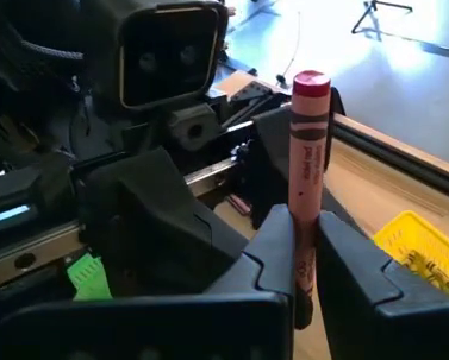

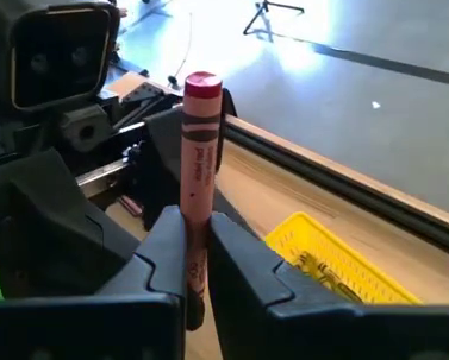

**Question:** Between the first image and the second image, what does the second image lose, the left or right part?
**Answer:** left

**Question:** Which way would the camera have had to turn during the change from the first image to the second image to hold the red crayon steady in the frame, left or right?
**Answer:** left

